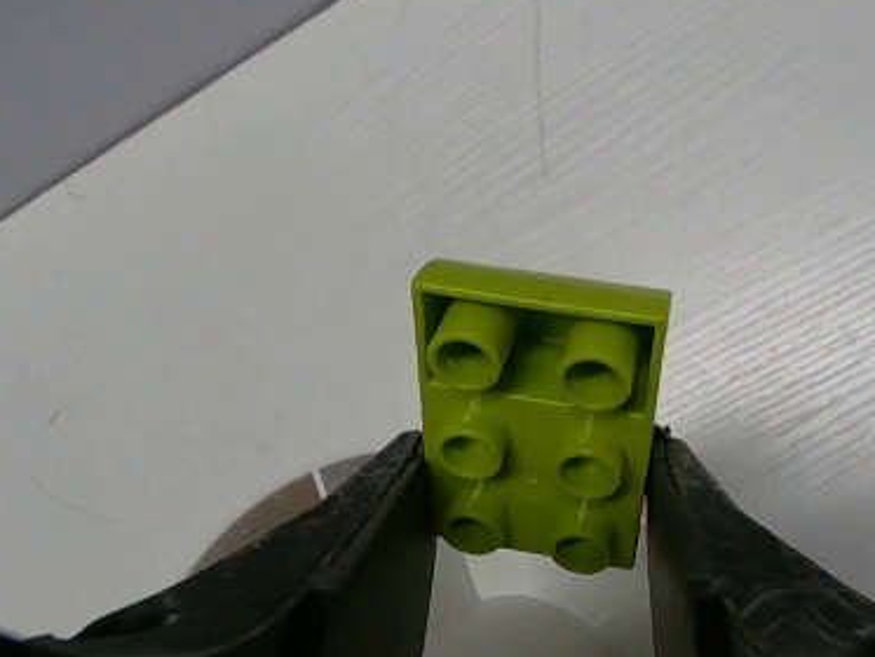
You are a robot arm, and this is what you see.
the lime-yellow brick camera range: 0.125 metres.
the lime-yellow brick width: 0.032 metres.
